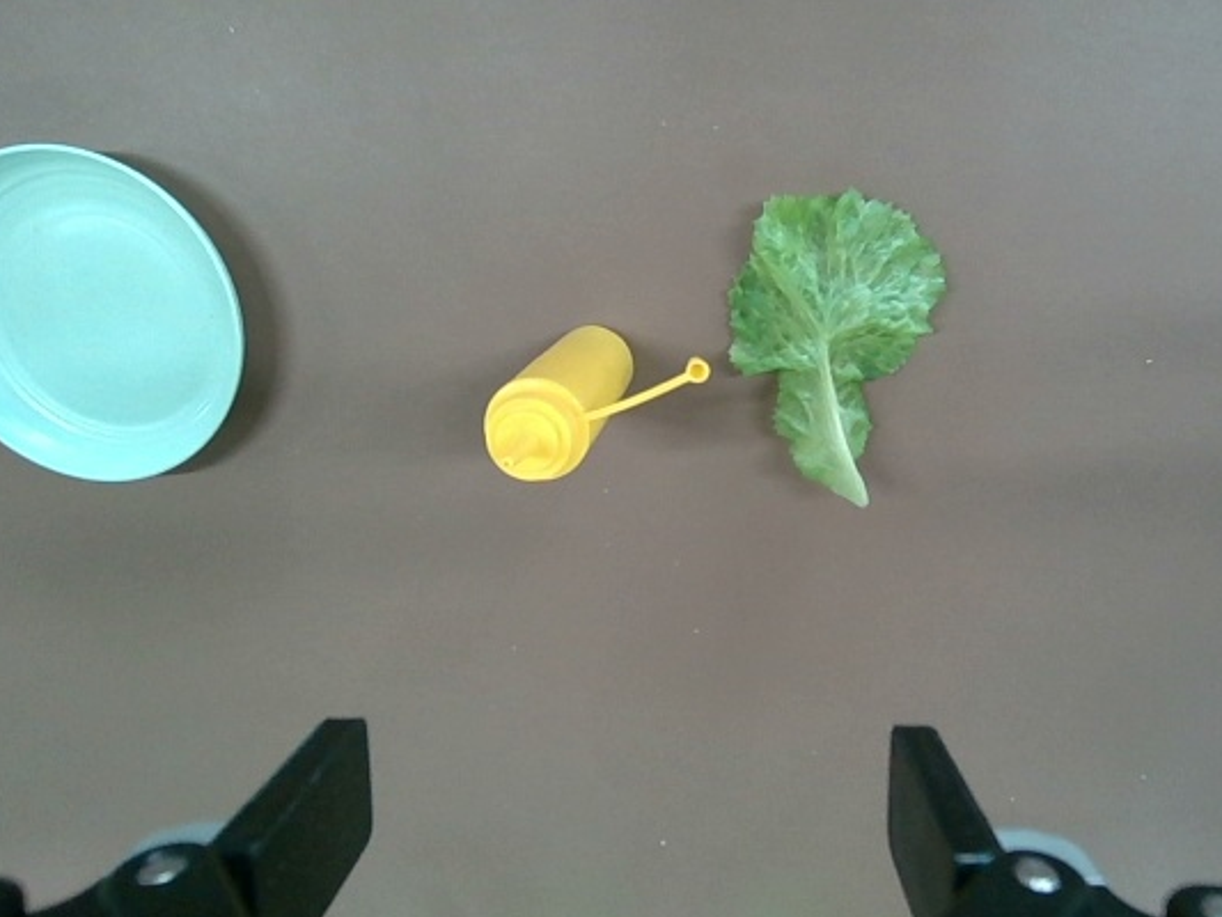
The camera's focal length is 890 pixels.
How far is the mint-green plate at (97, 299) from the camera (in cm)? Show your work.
Physical size ≈ 19.4 cm
Opposite edges: (99, 157), (99, 480)
Size in the image = 480 - 157 = 323 px
Distance from the camera = focal length * physical size / size in the image = 890 * 19.4 / 323 = 53.5 cm
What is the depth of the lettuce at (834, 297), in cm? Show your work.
Physical size ≈ 13.8 cm
Opposite edges: (783, 435), (872, 199)
Size in the image = sqrt((872 - 783)^2 + (435 - 199)^2) = 252 px
Distance from the camera = focal length * physical size / size in the image = 890 * 13.8 / 252 = 48.7 cm
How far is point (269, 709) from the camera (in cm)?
61.1
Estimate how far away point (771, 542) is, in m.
0.547
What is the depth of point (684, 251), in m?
0.502
